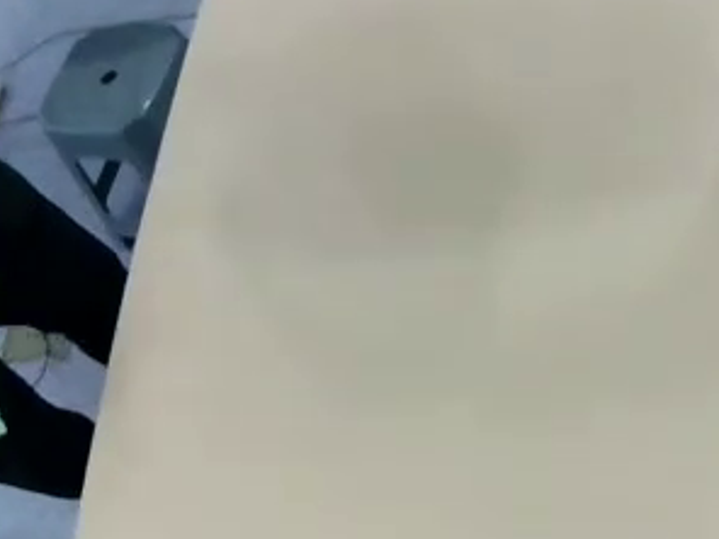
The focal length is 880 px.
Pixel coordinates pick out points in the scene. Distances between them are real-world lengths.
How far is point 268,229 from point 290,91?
157 mm

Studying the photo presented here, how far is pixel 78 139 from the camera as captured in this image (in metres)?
1.602

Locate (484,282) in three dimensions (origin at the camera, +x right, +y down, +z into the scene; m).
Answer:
(0.098, 0.010, 0.691)

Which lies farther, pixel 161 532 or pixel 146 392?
pixel 146 392

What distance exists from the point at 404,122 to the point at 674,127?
0.237 meters

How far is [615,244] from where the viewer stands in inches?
26.69

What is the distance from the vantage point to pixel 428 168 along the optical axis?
0.758 m

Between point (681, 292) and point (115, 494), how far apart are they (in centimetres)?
48.0

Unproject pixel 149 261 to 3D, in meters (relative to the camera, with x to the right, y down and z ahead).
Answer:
(-0.192, -0.011, 0.794)

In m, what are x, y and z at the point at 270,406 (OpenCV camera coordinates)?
(-0.070, 0.107, 0.689)

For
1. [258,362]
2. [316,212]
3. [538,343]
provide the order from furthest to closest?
[316,212]
[258,362]
[538,343]

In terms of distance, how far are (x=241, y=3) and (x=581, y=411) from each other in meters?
0.577

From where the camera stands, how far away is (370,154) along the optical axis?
782 mm

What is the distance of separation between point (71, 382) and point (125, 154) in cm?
54.5

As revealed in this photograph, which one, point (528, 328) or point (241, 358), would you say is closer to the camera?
point (528, 328)

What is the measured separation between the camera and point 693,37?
0.756 m

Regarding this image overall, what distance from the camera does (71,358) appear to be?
6.127 feet

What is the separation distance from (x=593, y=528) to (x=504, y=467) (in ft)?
0.260

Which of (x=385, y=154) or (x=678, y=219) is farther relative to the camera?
(x=385, y=154)

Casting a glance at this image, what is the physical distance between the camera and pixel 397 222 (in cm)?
73.9

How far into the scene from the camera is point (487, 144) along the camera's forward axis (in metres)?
0.754

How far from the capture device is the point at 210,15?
936 mm

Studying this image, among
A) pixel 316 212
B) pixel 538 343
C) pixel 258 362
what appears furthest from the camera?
pixel 316 212
